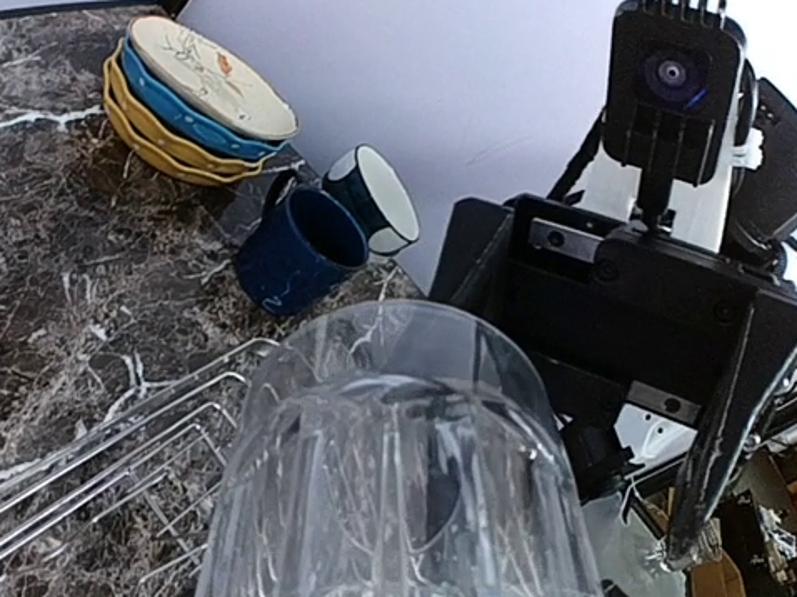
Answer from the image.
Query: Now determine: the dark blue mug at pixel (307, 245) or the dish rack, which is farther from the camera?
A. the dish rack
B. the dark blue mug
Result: B. the dark blue mug
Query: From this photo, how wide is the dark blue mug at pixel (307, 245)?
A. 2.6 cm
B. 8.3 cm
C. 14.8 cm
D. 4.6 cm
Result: B. 8.3 cm
